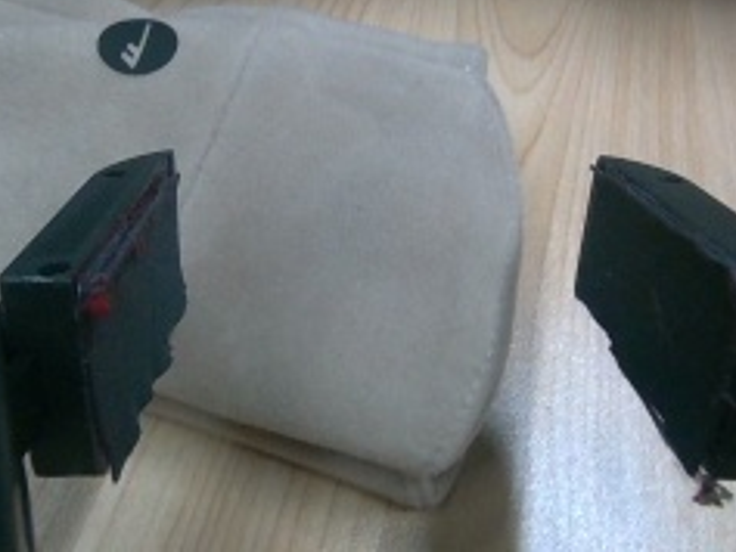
The small dark round logo is approximately 13mm in width.
